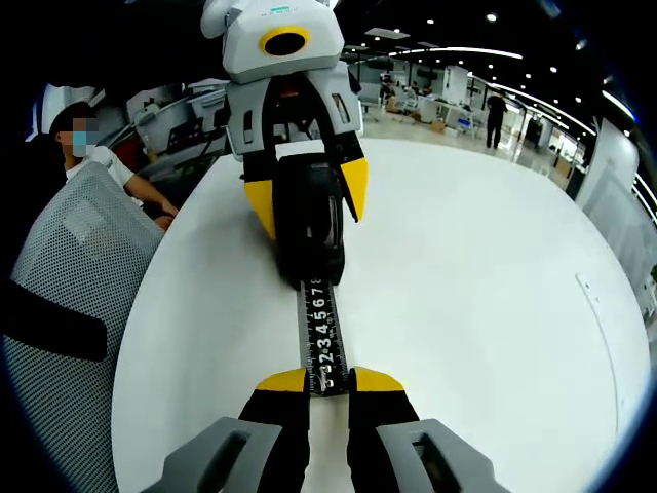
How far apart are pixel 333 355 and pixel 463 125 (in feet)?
15.546

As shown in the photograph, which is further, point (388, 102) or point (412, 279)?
point (388, 102)

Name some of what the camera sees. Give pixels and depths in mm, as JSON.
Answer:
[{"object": "blade", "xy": [320, 333], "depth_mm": 132}]

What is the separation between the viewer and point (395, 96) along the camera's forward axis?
3.294 metres

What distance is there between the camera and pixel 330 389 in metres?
0.106

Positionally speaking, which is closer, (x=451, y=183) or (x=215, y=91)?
(x=451, y=183)

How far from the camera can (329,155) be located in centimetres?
14.7

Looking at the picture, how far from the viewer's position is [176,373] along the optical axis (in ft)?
0.387

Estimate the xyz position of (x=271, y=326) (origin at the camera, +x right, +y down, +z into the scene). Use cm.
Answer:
(-4.4, 4.8, 15.1)

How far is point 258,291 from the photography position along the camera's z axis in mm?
173

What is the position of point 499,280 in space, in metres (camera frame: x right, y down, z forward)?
(0.172, 0.020, 0.173)

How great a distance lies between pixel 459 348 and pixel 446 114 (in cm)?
448.1

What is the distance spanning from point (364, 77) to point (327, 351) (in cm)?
539.9

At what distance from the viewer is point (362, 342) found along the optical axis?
0.464ft

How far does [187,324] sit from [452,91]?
219.39 inches

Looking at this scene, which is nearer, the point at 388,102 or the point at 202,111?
the point at 202,111

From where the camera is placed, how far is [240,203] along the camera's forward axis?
26.7 centimetres

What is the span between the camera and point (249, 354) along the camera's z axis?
13.5 cm
